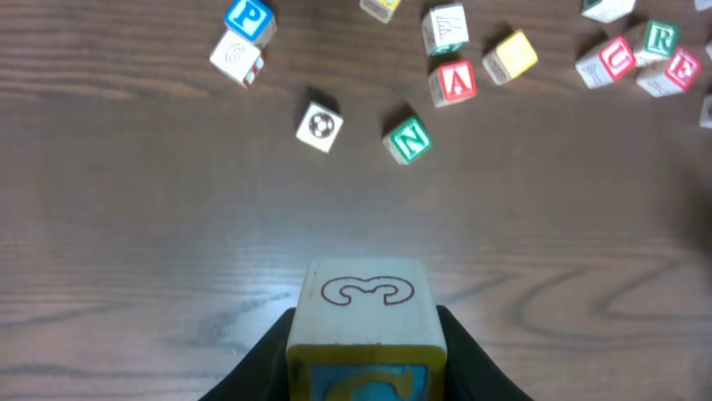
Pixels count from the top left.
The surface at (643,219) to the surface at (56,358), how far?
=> Approximately 58.3 cm.
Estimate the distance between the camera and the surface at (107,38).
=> Approximately 30.1 cm.
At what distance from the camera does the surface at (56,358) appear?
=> Approximately 31.8 cm.
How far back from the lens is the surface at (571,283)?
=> Approximately 37.2 cm.
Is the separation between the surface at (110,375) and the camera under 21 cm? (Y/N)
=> N.
